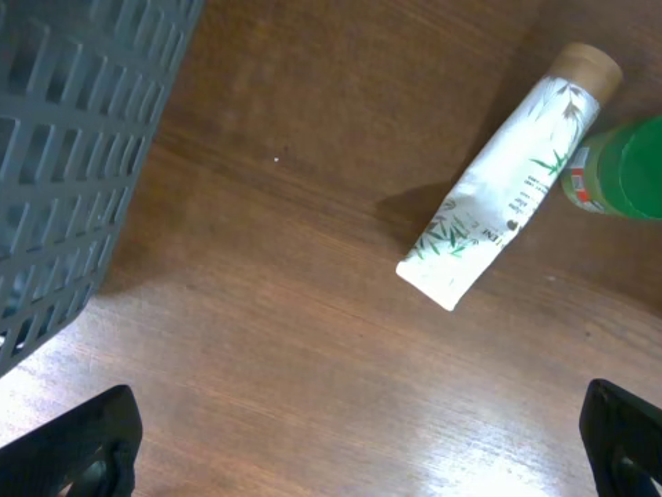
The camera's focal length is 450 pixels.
Q1. Depth-wise, pixel (477, 253) or pixel (308, 348): which comes first?
A1. Closer: pixel (477, 253)

Q2. Is the separation between pixel (298, 25) and the camera under 6.4 inches?
A2. no

Q3. Looking at this photo, what's the depth of pixel (508, 73)?
A3. Depth: 13.4 inches.

Q4. What's the distance from my viewpoint to pixel (69, 343)?
A4. Depth: 15.2 inches.

